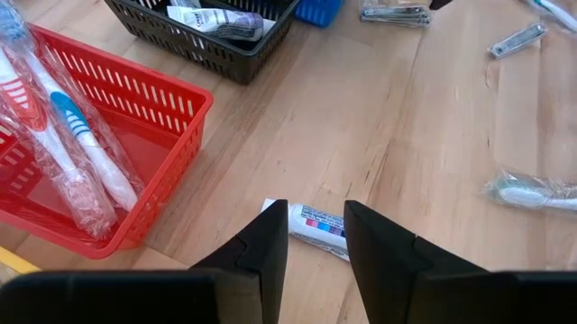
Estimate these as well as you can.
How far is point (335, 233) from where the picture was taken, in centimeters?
I'd estimate 19.2 centimeters.
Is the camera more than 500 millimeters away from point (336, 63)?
no
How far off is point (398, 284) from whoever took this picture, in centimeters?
Approximately 6.4 centimeters.
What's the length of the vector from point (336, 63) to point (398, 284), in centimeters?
About 26.4 centimeters apart.
